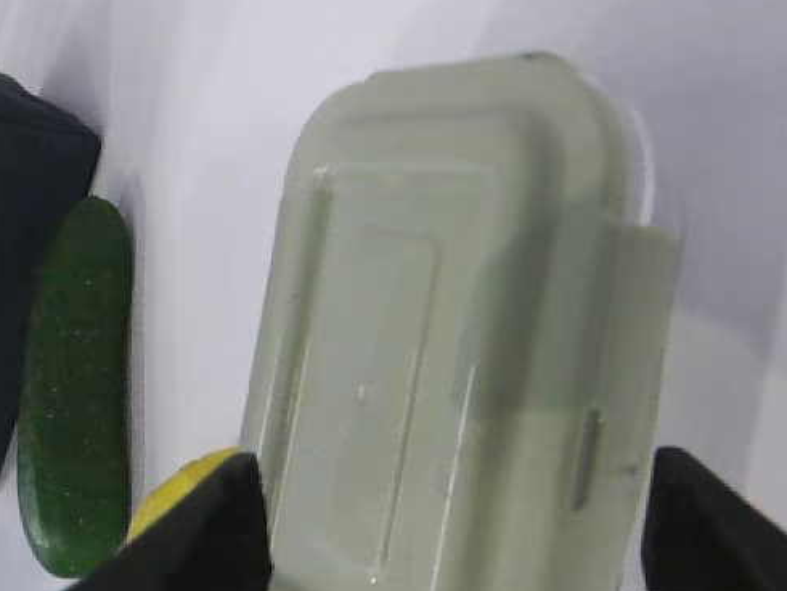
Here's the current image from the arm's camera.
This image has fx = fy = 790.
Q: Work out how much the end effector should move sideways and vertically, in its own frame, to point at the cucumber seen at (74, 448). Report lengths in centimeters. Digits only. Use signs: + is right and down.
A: -16.1, 11.4
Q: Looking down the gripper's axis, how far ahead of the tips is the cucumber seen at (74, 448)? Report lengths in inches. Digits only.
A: 7.9
